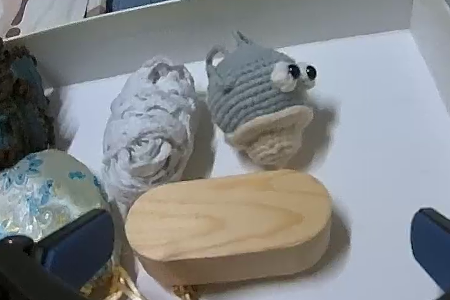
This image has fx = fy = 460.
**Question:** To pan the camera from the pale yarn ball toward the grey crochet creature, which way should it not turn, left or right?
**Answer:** Left.

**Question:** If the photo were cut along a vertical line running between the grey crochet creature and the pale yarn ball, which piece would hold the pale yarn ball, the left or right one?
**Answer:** Left.

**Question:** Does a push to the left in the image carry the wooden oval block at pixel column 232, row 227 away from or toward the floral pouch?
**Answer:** Toward.

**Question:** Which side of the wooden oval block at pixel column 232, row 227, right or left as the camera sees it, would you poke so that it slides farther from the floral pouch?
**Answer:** Left.

